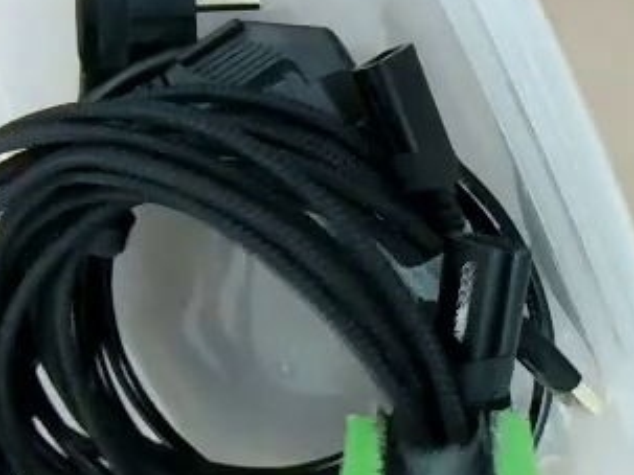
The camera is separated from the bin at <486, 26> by 12.8 centimetres.
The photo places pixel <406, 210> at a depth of 16.2 centimetres.
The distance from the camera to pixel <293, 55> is 17.4 centimetres.
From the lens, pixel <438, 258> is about 16.1 centimetres away.
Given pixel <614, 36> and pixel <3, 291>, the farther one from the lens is pixel <614, 36>.
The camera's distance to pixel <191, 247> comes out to 25.6 centimetres.
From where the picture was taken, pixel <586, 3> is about 22.5 centimetres away.
